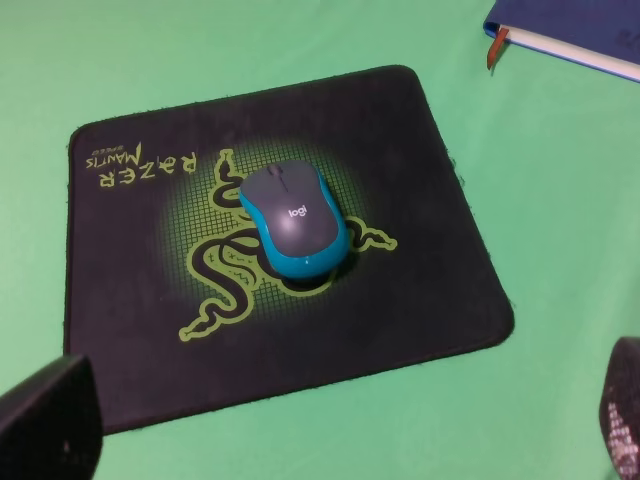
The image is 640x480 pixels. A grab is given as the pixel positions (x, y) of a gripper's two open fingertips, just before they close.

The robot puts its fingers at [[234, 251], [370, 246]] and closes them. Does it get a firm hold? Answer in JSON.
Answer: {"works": true}

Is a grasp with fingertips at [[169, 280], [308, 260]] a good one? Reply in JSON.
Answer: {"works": false, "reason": "finger_hits_object"}

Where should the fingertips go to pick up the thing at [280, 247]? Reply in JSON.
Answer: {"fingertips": [[241, 243], [350, 205]]}

